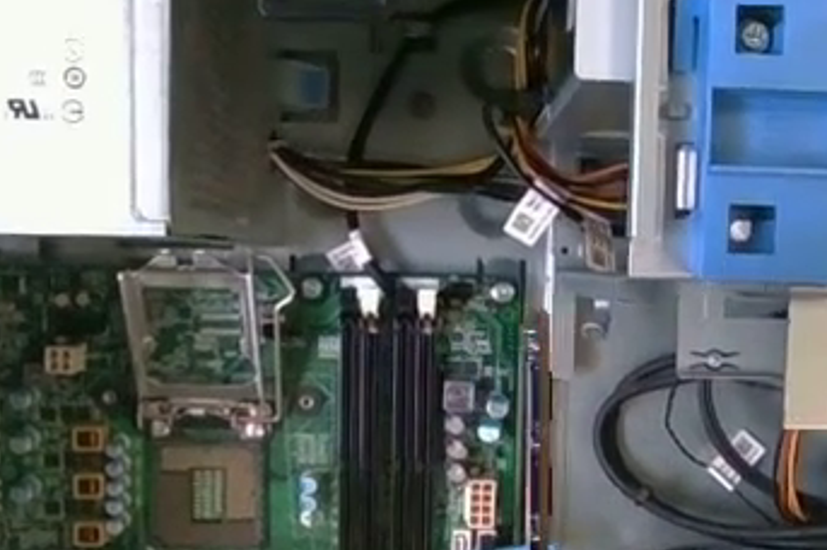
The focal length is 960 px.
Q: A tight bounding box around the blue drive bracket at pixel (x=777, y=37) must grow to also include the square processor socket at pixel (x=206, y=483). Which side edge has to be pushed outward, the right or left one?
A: left
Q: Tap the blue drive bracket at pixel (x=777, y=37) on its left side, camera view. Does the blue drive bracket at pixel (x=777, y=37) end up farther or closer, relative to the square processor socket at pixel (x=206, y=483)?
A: farther
